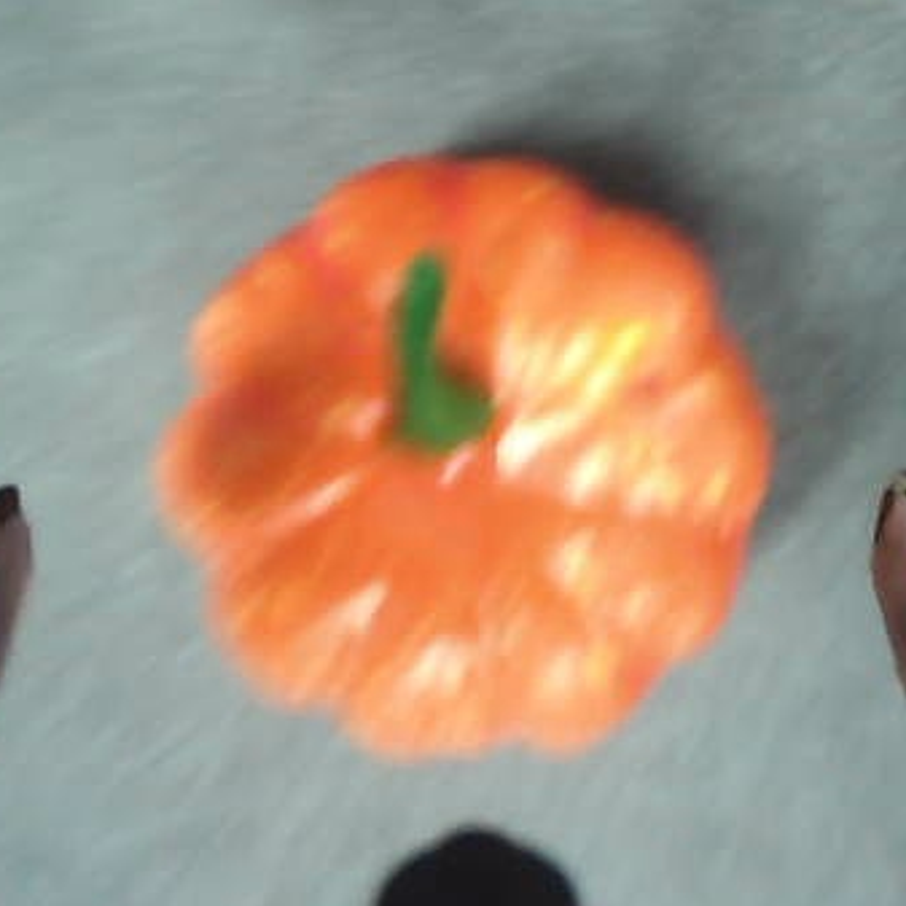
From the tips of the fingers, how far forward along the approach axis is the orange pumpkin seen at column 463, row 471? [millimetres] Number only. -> 17
